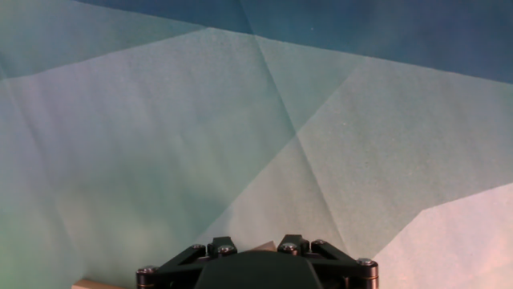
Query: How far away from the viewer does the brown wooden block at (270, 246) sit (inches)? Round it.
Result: approximately 12 in
